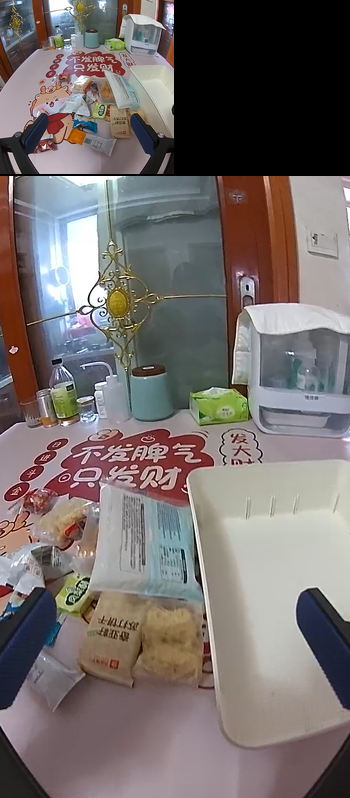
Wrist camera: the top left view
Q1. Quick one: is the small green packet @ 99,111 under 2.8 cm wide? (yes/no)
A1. No

